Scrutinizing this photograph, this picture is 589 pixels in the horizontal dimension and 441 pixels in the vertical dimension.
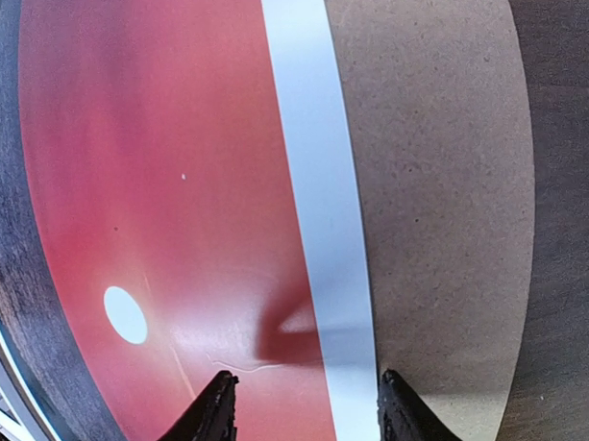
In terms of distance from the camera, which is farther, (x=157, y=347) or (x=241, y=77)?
(x=157, y=347)

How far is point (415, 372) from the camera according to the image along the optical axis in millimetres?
89

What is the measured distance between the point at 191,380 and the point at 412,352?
0.083 metres

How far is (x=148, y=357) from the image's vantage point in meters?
0.116

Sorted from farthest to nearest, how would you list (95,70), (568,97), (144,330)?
(144,330) → (95,70) → (568,97)

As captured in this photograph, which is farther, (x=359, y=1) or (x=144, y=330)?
(x=144, y=330)

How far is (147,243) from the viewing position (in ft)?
0.330

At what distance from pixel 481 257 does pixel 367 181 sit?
0.038 m

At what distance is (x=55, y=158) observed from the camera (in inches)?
4.18

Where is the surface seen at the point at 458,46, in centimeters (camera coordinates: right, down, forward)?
(4.1, -4.3, 6.6)

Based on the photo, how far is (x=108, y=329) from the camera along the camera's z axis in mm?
120

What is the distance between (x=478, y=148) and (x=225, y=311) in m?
0.086

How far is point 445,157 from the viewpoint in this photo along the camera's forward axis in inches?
2.90

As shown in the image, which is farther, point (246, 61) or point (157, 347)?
point (157, 347)

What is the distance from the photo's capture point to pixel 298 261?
0.088 m

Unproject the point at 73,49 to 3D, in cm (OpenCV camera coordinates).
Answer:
(-8.5, -6.5, 9.3)

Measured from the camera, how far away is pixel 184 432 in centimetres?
6.0

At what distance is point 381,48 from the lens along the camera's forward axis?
0.071m

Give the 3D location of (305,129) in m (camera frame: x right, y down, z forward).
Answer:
(0.003, -0.023, 0.080)

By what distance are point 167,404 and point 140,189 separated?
0.096 metres

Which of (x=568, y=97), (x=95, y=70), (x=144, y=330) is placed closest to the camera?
(x=568, y=97)

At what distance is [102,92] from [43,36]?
0.056 m

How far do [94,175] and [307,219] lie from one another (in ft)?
0.257
